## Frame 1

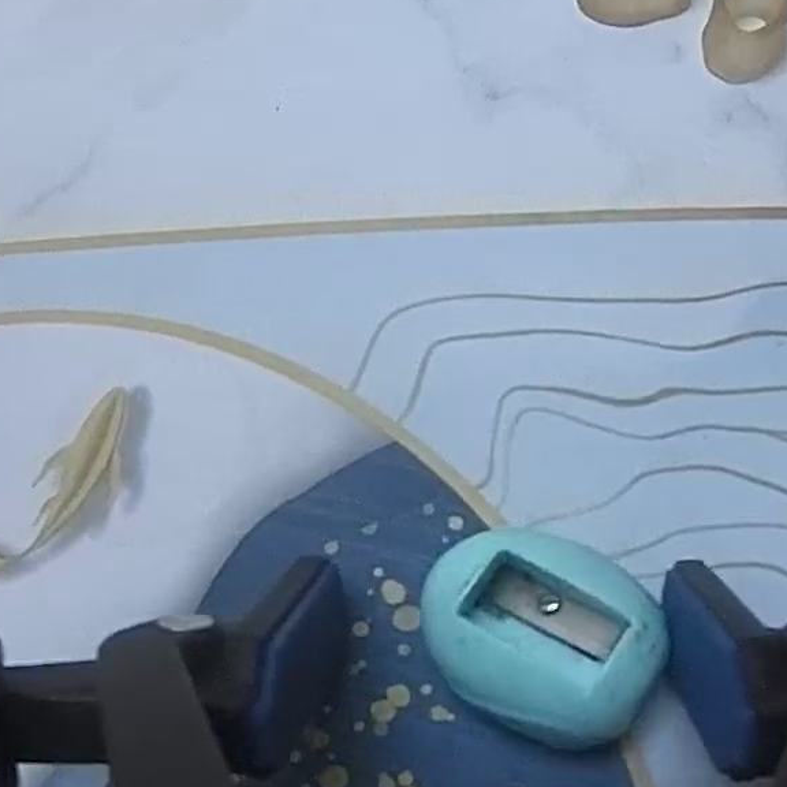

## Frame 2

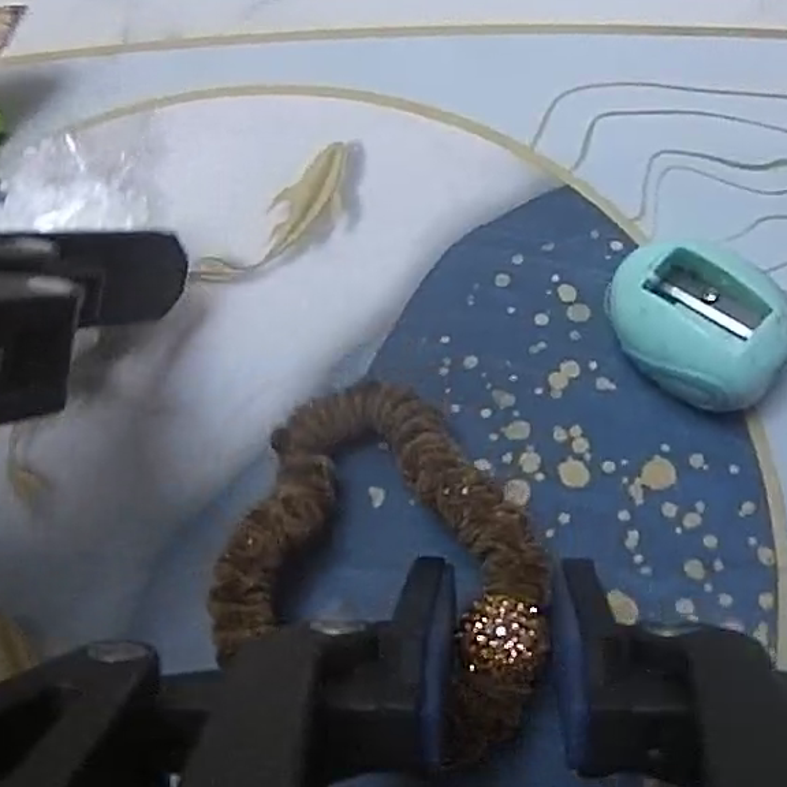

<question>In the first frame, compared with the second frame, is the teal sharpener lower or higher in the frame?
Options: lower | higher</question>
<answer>lower</answer>
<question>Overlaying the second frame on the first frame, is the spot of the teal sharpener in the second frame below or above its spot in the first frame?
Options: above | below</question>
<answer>above</answer>
